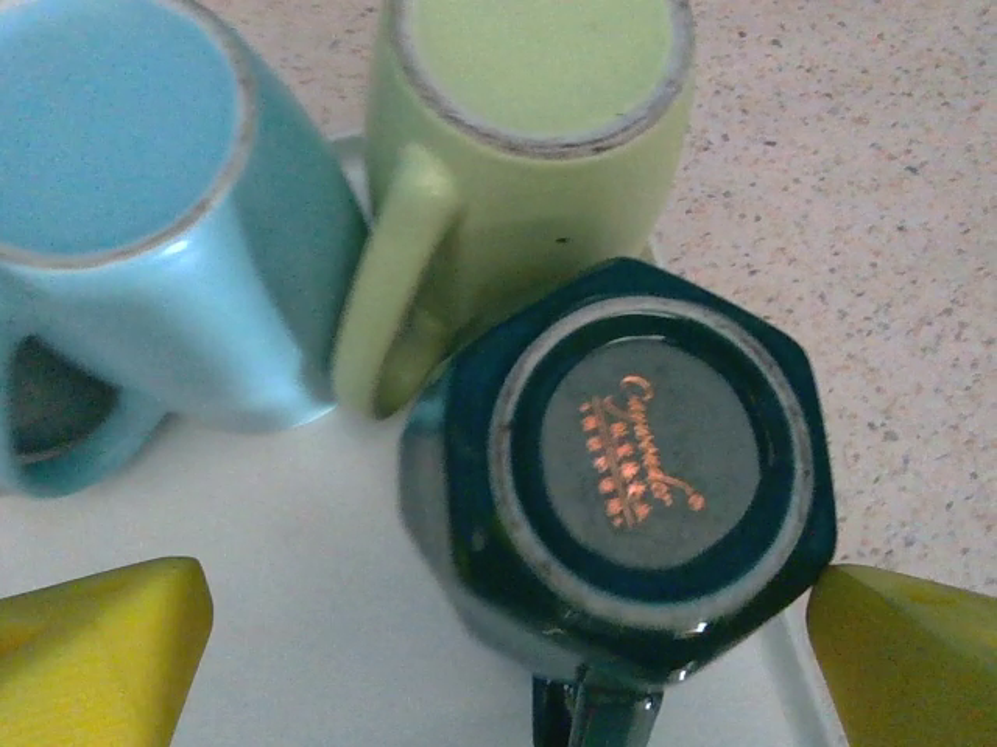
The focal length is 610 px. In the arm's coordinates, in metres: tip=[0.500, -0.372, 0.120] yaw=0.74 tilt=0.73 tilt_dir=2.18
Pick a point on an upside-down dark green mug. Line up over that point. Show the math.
Upside-down dark green mug: pixel (623, 469)
Going straight down, the gripper lands at: (506, 595)
Offset right in the image ≈ 0.015 m
Offset up in the image ≈ 0.018 m
Image right, in the arm's axes = (cos(yaw), sin(yaw)) = (cos(0.74), sin(0.74)) = (0.738, 0.674)
Image up, in the arm's axes = (-sin(yaw), cos(yaw)) = (-0.674, 0.738)
Move = offset right · image right + offset up · image up = 0.015 · (0.738, 0.674) + 0.018 · (-0.674, 0.738) = (-0.001, 0.023) m
Goal = tip + move = (0.500, -0.372) + (-0.001, 0.023) = (0.499, -0.349) m
Length of the move = √((-0.001)² + 0.023²) = 0.023 m
Lined up already (within 0.02 m)? 0.023 ≥ 0.02, so no
